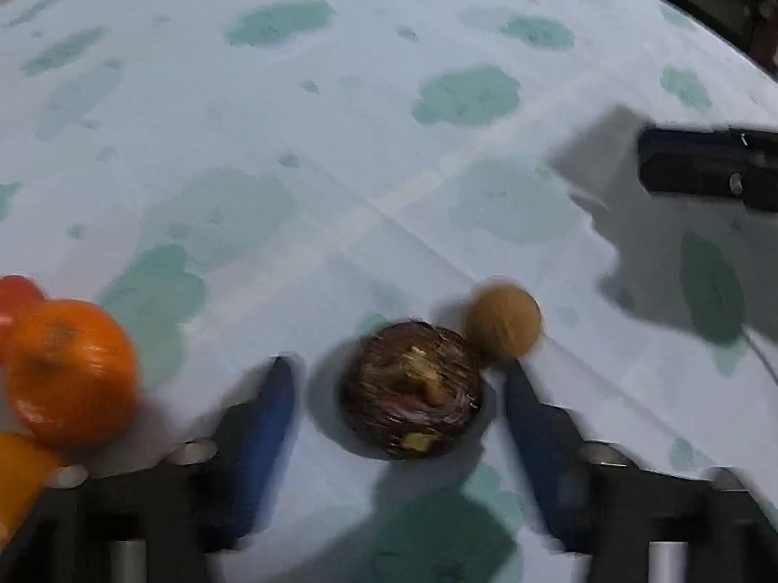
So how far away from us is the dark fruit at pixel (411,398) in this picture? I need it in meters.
The camera is 0.104m from the dark fruit at pixel (411,398).
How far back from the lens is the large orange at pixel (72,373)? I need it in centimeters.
About 8.7cm.
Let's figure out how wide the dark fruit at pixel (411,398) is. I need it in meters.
Looks like 0.036m.
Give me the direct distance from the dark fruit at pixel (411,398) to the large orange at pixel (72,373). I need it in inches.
Best guess: 3.4in.
